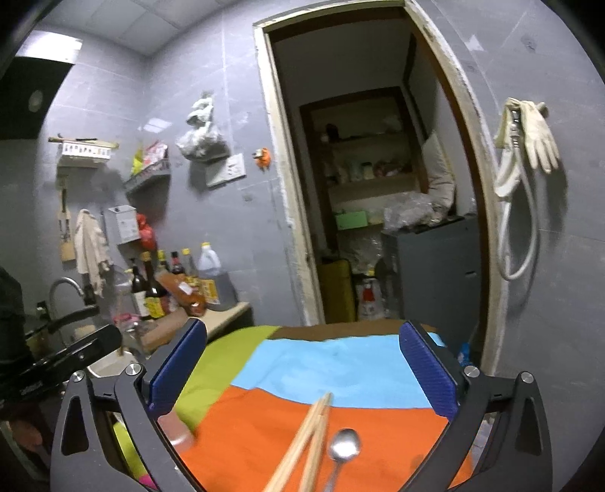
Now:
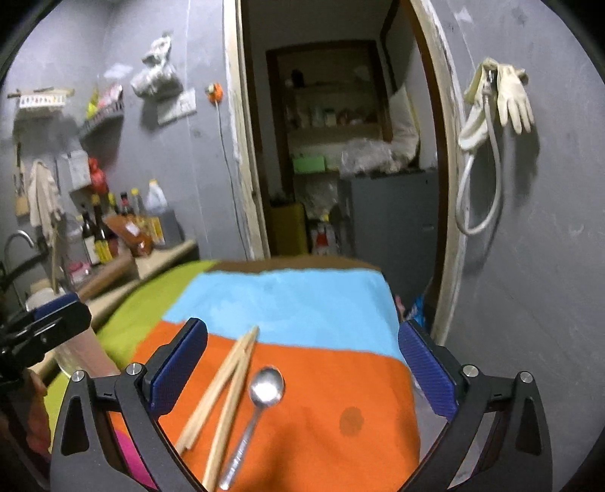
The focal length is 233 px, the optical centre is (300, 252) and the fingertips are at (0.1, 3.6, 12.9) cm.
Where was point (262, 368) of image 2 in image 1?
[340, 430]
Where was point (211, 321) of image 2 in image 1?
[283, 387]
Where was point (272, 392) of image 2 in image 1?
[350, 449]
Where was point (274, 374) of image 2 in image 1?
[351, 434]
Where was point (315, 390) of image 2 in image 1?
[388, 444]
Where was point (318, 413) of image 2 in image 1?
[392, 462]
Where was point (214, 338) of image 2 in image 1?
[289, 403]
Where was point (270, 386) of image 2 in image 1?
[348, 444]
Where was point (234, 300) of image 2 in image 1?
[303, 367]
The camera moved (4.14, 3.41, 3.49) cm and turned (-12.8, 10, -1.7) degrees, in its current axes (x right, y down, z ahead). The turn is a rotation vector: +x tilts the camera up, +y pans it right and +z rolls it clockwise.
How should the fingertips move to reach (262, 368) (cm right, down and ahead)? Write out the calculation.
In image 1: (340, 430)
Lens distortion: too large to triangulate
Depth ~ 22.7 cm
Right of the camera ~ -4.0 cm
Down from the camera ~ 12.4 cm
Offset = (right, down, depth) - fingertips = (-4.0, 12.4, 22.7) - (0.1, 3.6, 12.9) = (-4.1, 8.8, 9.8) cm
Is that point where the fingertips would close? no
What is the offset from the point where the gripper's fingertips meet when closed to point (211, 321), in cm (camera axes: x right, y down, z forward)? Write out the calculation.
In image 1: (283, 387)
Lens distortion: too large to triangulate
Depth ~ 31.6 cm
Right of the camera ~ -13.1 cm
Down from the camera ~ 10.1 cm
Offset = (right, down, depth) - fingertips = (-13.1, 10.1, 31.6) - (0.1, 3.6, 12.9) = (-13.2, 6.5, 18.7) cm
Is that point where the fingertips would close? no
